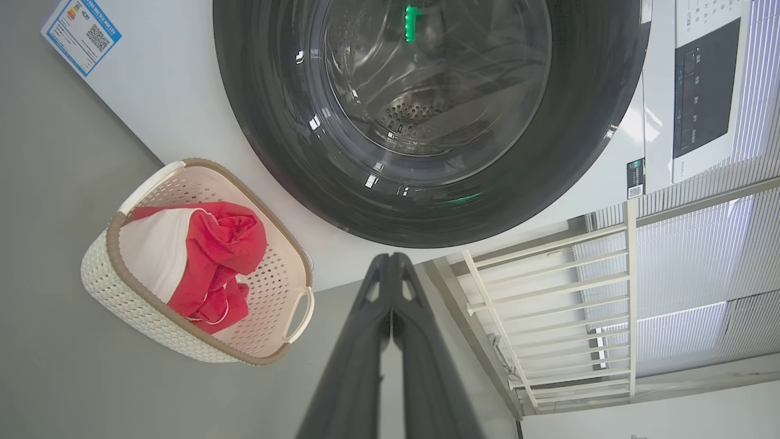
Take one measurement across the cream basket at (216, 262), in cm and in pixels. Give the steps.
Physical span ~ 25.0 cm
Edges: (155, 339), (263, 205)
Span in pixels = sqrt((263 - 155)**2 + (339 - 205)**2) = 172 px
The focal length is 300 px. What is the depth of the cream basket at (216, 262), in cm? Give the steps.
Distance from the camera = focal length * physical span / span in pixels = 300 * 25.0 / 172 = 43.6 cm
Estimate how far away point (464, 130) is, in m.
0.436
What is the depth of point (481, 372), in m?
2.189
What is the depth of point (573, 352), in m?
2.311
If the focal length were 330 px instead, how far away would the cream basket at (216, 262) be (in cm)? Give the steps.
Distance from the camera = focal length * physical span / span in pixels = 330 * 25.0 / 172 = 48.0 cm
